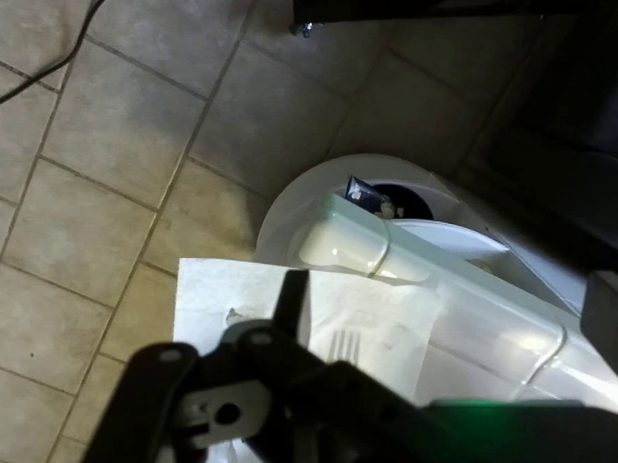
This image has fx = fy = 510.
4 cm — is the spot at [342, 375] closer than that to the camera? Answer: nope
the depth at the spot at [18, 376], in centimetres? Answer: 152.8 cm or so.
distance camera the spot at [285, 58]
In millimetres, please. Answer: Maybe 1215 mm.
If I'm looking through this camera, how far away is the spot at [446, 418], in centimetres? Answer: Approximately 8.8 cm.
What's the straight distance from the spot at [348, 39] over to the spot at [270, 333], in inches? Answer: Estimated: 46.6 in.
